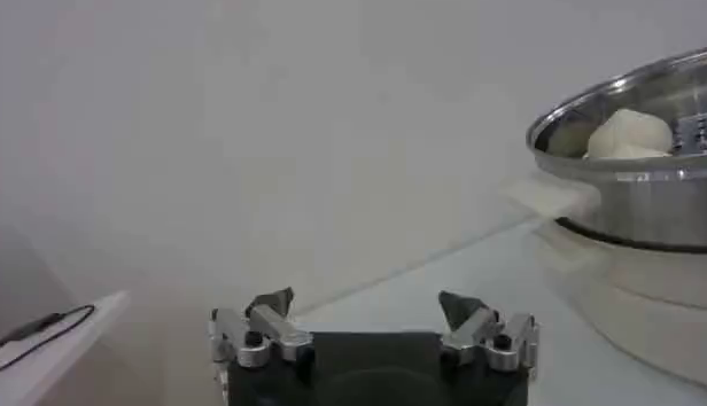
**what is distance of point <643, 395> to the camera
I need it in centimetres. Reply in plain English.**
Point <643, 395> lies at roughly 34.3 centimetres from the camera.

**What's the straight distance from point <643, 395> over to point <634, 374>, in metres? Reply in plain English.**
A straight line from point <643, 395> to point <634, 374> would be 0.021 metres long.

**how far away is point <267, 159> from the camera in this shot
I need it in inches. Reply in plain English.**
The camera is separated from point <267, 159> by 24.6 inches.

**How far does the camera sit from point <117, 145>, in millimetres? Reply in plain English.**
Point <117, 145> lies at roughly 603 millimetres from the camera.

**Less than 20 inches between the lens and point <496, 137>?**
no

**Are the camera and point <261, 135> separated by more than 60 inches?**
no

